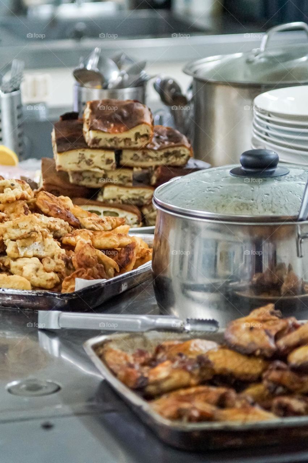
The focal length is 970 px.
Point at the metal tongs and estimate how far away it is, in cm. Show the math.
Position in the image: (122, 322)
Edge pixels: (38, 320), (218, 325)
Size in the image = √((218 - 38)² + (325 - 320)²) = 180 px
Actual size ≈ 20.8 cm
Distance = focal length × actual size / size in the image = 970 × 20.8 / 180 = 112.1 cm
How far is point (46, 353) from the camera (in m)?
1.159
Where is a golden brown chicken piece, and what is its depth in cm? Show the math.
Position in the image: (194, 403)
Edge pixels: (153, 408), (236, 396)
Size in the image = √((236 - 153)² + (408 - 396)²) = 84 px
Actual size ≈ 8.0 cm
Distance = focal length × actual size / size in the image = 970 × 8.0 / 84 = 92.4 cm
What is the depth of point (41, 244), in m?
1.301
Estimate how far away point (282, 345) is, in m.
0.986
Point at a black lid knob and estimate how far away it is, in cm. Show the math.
Position in the image: (259, 164)
Edge pixels: (230, 170), (288, 169)
Size in the image = √((288 - 230)² + (170 - 169)²) = 58 px
Actual size ≈ 7.0 cm
Distance = focal length × actual size / size in the image = 970 × 7.0 / 58 = 117.1 cm
